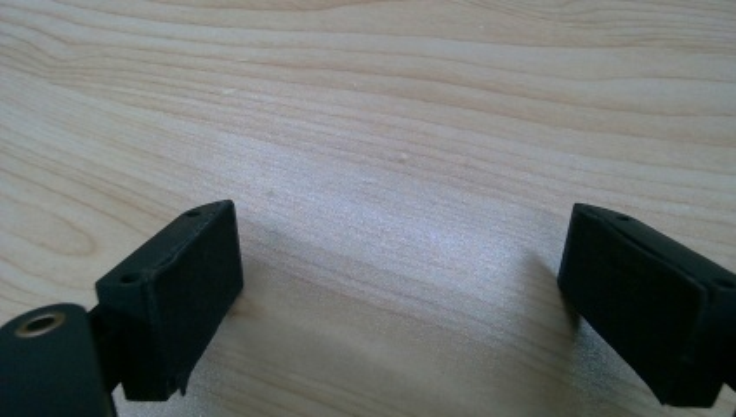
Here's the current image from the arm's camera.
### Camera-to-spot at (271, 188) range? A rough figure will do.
112 millimeters

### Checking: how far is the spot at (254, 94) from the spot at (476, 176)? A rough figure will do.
79 millimeters

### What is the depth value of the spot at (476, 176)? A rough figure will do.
115 millimeters

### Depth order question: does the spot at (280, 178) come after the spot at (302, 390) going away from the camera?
yep

